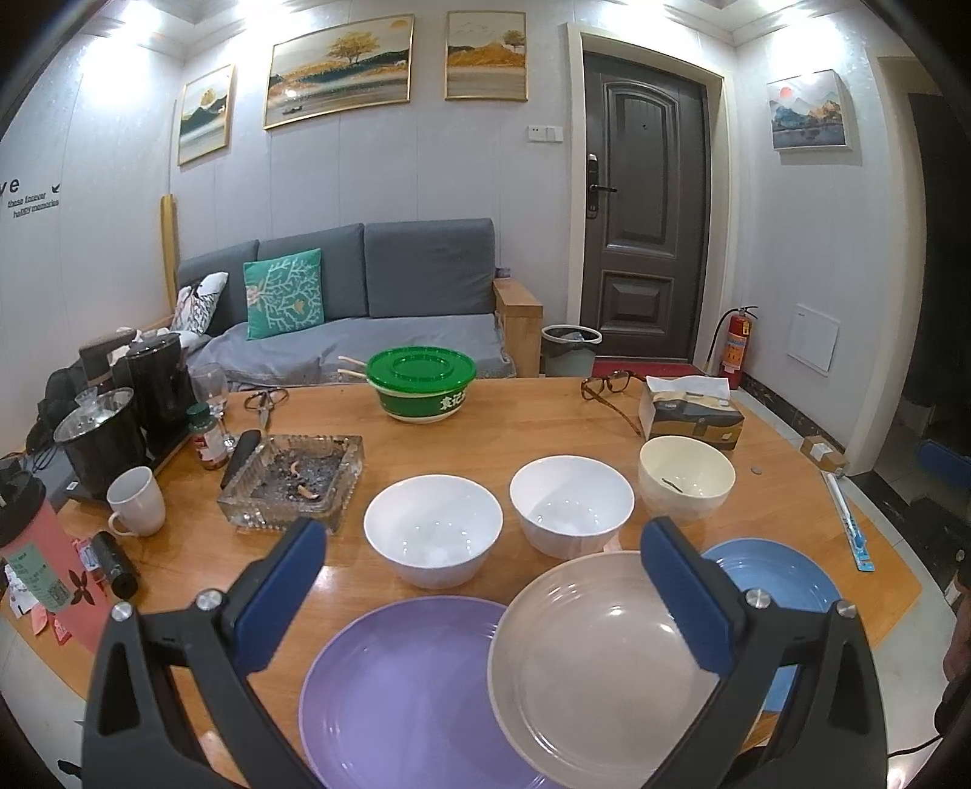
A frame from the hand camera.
> To get the beige plate at <600, 661> over to the purple plate at <395, 692>, would it have to go right or left in the image?
left
> In this wrist-camera image, is the blue plate at <783, 582> closer to the camera than the green lidded bowl at <421, 383> or farther from it?
closer
> Tell me whether the beige plate at <600, 661> is left or right of the green lidded bowl at <421, 383> in the image.
right
> Is the purple plate at <395, 692> positioned nearer to the camera than the green lidded bowl at <421, 383>, or farther away from it? Answer with closer or farther.
closer
> The beige plate at <600, 661> won't move. To reach it, does the green lidded bowl at <421, 383> go up or down in the image?
down
> Direction check: does moving the purple plate at <395, 692> to the blue plate at <783, 582> mean going left or right in the image?
right
> versus the beige plate at <600, 661>, is the green lidded bowl at <421, 383> farther or closer in camera depth?
farther
